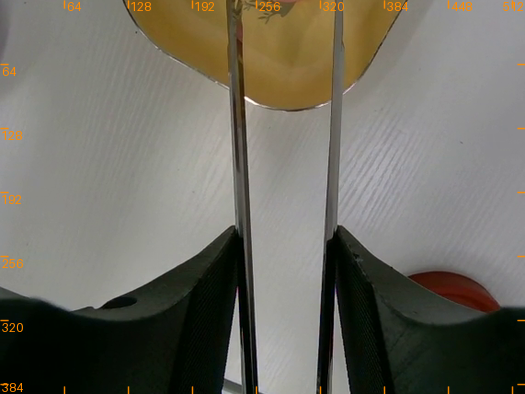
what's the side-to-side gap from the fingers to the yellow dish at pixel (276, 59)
left: 0.3in
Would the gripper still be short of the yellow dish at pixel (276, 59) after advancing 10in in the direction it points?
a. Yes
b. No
b
